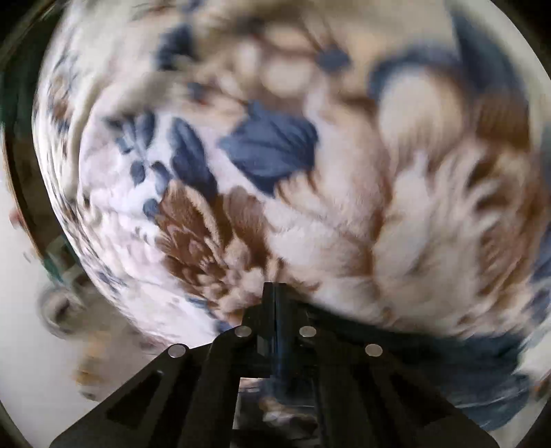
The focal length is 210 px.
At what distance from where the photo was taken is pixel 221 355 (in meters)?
0.065

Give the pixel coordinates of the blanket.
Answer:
(310, 172)
